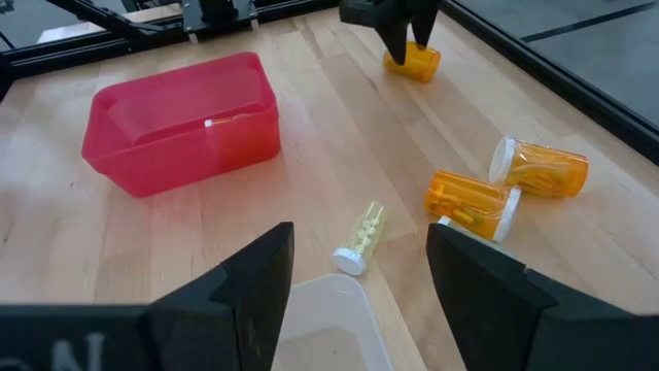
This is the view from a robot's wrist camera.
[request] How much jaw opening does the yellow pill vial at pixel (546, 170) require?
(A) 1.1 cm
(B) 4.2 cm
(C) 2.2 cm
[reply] B
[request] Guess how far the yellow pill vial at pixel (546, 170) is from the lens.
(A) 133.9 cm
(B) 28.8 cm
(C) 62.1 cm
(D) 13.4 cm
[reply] B
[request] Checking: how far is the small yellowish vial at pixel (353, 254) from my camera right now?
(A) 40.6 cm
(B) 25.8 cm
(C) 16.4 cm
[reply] B
